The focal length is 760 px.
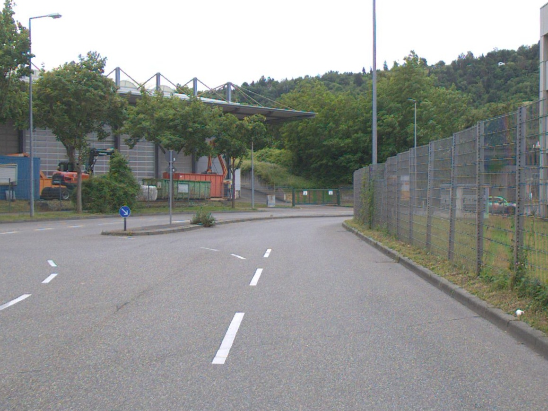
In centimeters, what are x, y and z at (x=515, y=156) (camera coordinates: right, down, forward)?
(343, -66, 1072)

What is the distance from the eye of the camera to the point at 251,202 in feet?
248

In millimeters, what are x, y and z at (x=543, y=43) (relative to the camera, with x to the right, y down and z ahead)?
(18126, -10380, 50524)

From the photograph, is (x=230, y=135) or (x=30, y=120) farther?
(x=230, y=135)

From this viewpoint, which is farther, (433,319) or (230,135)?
(230,135)

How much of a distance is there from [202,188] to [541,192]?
207 ft

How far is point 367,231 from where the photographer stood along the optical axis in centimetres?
2810

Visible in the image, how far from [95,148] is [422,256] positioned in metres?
49.7

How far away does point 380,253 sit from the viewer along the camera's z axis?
19.9 metres

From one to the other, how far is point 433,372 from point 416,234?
13.1 metres

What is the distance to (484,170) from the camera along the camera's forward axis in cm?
1237

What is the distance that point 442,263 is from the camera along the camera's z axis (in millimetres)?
14750

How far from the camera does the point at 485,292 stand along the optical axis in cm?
1068

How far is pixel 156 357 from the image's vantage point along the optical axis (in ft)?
23.5

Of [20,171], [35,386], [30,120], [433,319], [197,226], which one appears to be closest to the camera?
[35,386]

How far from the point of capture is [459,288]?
1158 centimetres

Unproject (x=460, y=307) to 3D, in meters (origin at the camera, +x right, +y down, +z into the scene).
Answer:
(2.56, 1.34, 10.40)

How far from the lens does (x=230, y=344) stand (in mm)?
7840

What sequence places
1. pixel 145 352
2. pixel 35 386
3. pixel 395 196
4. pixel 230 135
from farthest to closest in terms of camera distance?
1. pixel 230 135
2. pixel 395 196
3. pixel 145 352
4. pixel 35 386

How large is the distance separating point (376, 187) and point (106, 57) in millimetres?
26541

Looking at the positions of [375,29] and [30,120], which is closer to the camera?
[375,29]

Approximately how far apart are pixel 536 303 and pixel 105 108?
142 feet

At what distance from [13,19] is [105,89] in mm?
9398
